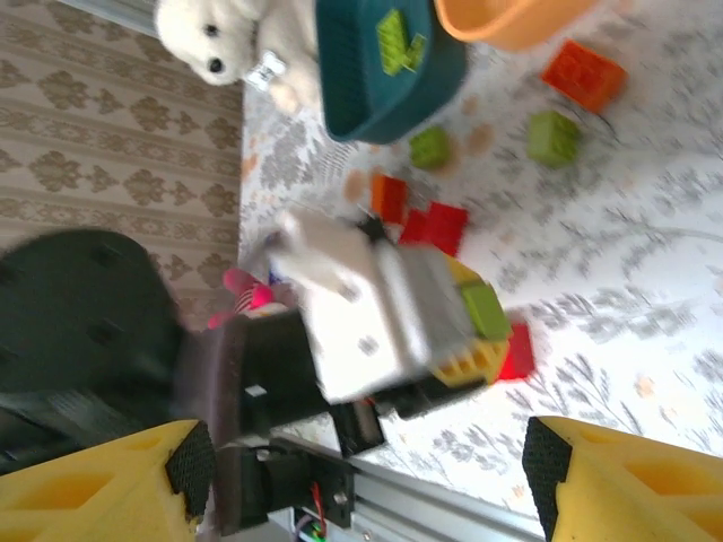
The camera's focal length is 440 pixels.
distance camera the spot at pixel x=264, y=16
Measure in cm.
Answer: 53.3 centimetres
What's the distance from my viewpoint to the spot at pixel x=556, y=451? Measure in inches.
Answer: 3.2 inches
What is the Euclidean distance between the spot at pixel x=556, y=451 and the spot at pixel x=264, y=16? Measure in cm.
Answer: 59.0 centimetres
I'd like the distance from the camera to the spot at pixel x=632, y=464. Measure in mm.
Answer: 69 millimetres
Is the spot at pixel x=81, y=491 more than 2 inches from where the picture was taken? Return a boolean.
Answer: true
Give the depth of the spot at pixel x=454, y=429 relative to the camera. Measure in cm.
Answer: 39.6 centimetres
